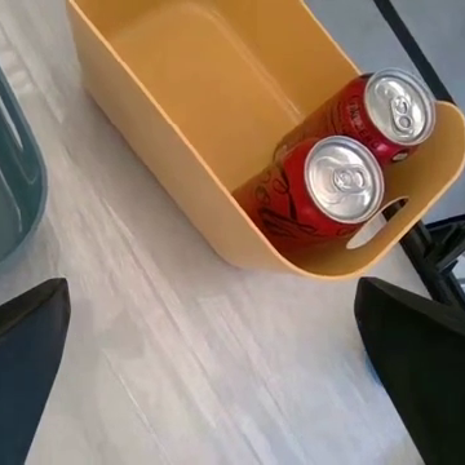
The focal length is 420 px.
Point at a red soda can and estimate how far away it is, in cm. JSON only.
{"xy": [313, 198], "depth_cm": 24.6}
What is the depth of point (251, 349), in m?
0.348
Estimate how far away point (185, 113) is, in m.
0.371
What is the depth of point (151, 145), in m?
0.295
